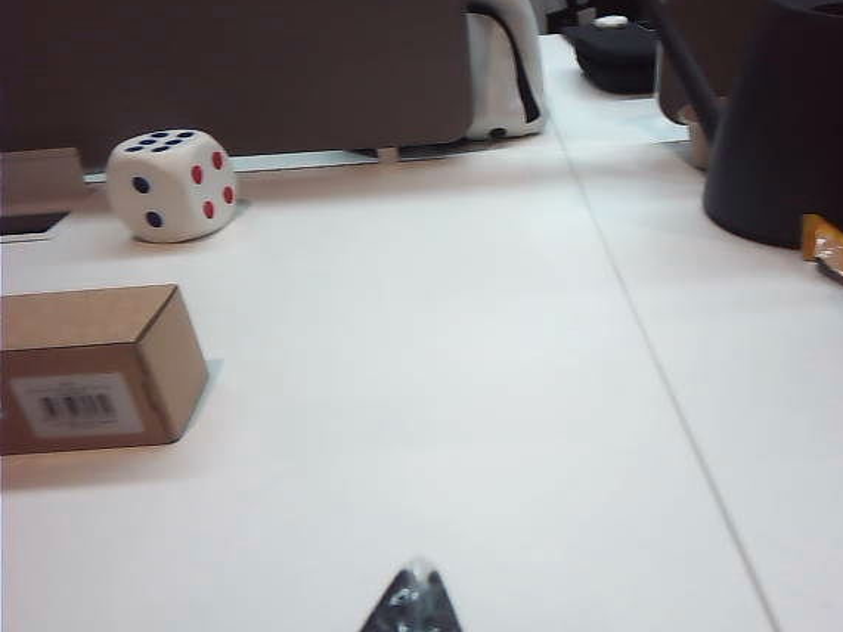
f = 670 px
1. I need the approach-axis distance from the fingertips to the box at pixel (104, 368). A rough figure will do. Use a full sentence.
Only counting the approach direction, the box at pixel (104, 368) is forward of the fingertip plane by 8 inches.
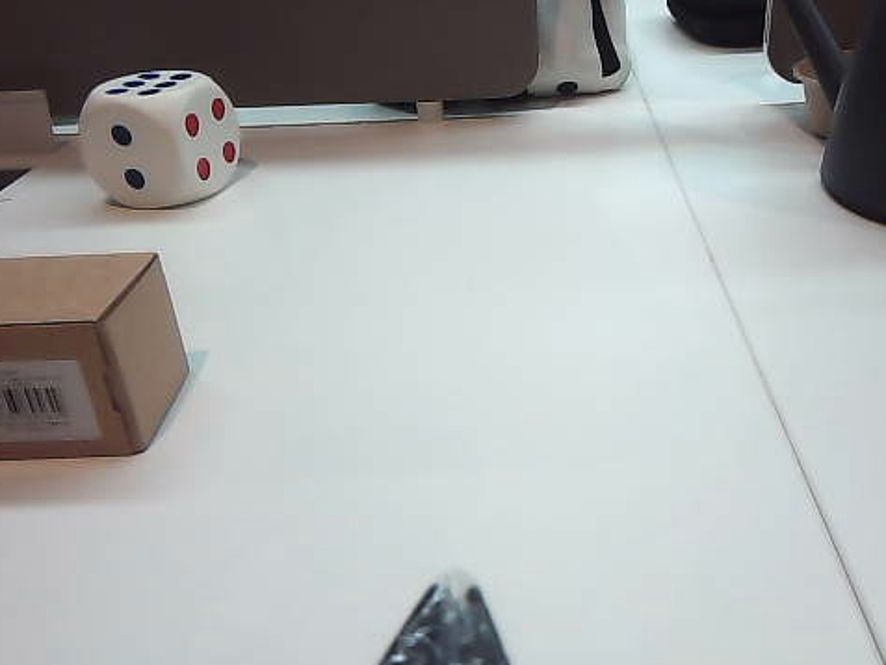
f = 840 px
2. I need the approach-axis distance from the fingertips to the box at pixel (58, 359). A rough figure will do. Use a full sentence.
Only counting the approach direction, the box at pixel (58, 359) is forward of the fingertip plane by 8 inches.
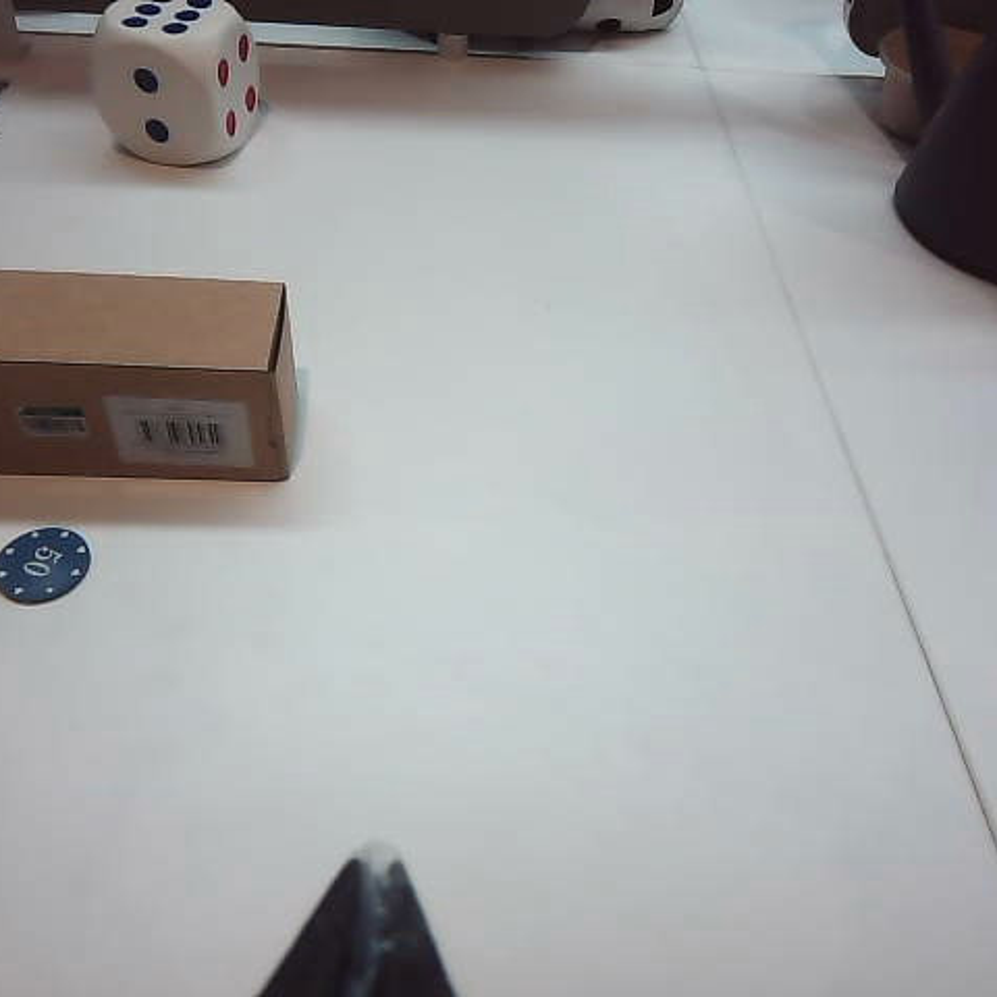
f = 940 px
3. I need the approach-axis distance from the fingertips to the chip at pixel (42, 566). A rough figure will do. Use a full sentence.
Only counting the approach direction, the chip at pixel (42, 566) is forward of the fingertip plane by 10 inches.
